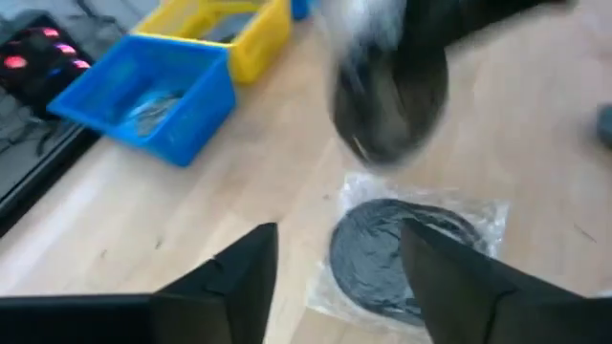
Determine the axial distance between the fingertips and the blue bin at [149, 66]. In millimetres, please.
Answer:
277 mm from the fingertips.
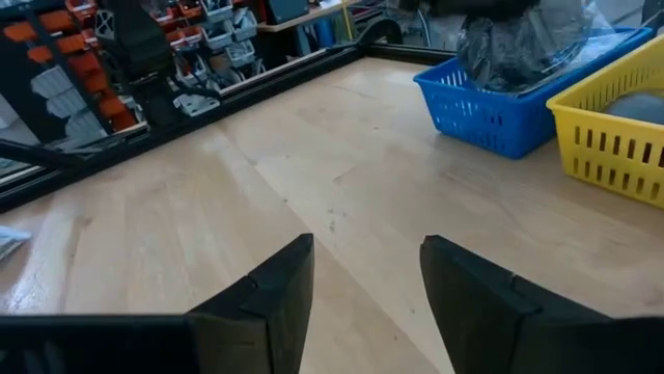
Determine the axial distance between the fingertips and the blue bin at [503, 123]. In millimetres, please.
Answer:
148 mm from the fingertips.
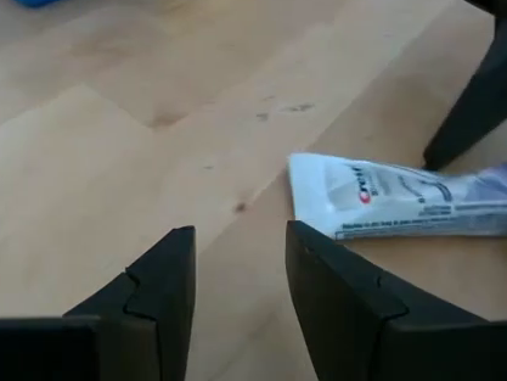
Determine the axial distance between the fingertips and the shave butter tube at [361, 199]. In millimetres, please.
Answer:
24 mm from the fingertips.
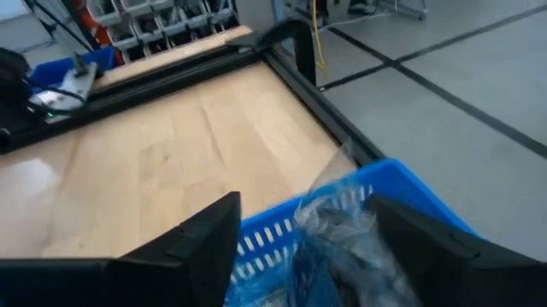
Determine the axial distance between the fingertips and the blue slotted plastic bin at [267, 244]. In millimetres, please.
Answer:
45 mm from the fingertips.
